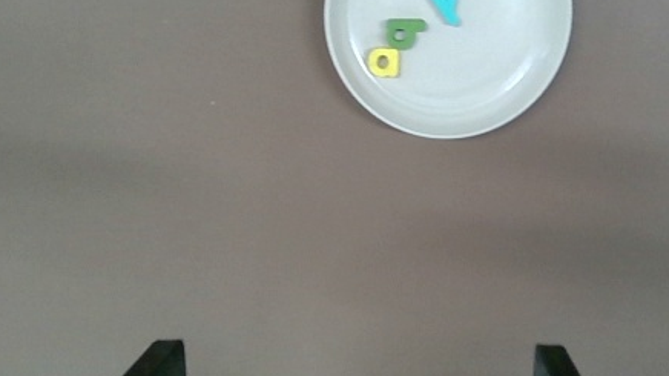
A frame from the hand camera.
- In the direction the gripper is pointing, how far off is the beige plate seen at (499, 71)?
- 35.2 cm
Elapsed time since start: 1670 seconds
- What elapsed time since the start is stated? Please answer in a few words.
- 1670 seconds
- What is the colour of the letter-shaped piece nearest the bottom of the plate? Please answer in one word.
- Yellow
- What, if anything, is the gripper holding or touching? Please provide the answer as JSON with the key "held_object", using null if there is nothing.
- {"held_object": null}
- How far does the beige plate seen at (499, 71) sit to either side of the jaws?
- 9.5 cm to the right
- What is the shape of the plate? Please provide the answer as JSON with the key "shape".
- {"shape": "round"}
